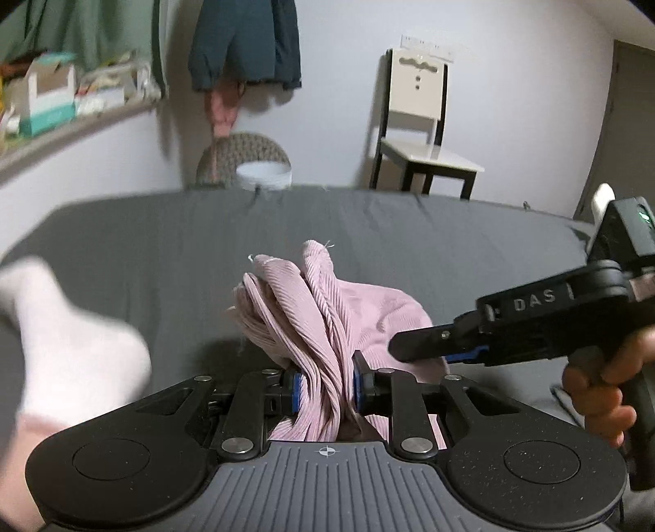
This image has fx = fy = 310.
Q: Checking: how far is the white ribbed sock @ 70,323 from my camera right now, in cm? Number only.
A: 18.6
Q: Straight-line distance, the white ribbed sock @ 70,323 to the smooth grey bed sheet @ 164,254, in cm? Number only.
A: 18.4
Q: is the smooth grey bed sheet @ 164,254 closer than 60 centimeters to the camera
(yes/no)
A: yes
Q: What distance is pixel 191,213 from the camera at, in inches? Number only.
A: 17.3
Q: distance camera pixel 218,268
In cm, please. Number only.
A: 34.7
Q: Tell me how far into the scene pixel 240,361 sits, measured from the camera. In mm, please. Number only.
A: 254
